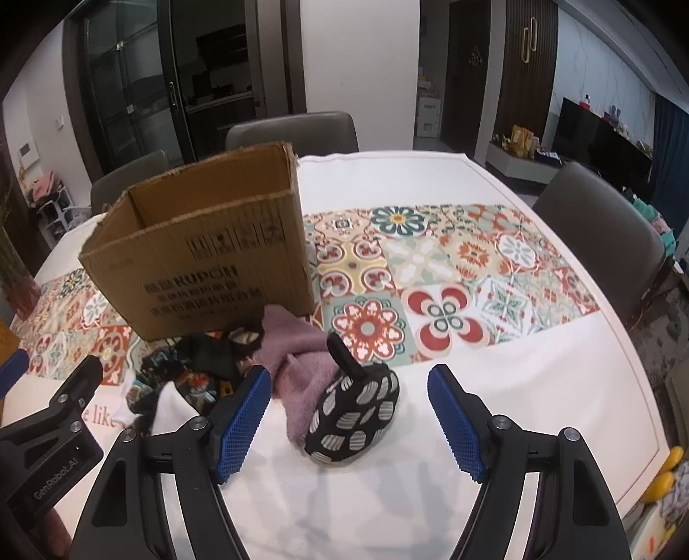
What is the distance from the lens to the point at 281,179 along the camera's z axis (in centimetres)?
31.7

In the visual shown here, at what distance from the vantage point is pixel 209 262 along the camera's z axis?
21.1cm

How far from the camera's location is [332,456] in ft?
0.569

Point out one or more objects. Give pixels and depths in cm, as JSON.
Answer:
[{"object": "mauve fluffy cloth", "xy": [297, 359], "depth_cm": 22.5}]

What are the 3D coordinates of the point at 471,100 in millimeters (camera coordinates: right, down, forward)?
(1391, -2037, 2249)

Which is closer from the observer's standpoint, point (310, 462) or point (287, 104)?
point (310, 462)

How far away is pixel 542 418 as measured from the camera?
192 millimetres

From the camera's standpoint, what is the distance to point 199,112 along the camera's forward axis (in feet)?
8.389

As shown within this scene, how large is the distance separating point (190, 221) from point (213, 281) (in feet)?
0.220

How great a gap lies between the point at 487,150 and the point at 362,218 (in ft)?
8.171

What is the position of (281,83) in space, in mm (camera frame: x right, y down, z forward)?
(-368, -1142, 1211)

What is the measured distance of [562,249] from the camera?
37.7cm

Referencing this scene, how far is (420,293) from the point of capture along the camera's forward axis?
317mm

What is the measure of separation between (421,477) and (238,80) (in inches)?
157.44

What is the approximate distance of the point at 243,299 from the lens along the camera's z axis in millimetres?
254

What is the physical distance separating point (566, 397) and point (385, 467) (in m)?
0.220

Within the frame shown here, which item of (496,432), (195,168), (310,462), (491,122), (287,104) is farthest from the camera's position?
(491,122)

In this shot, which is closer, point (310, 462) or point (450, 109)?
point (310, 462)
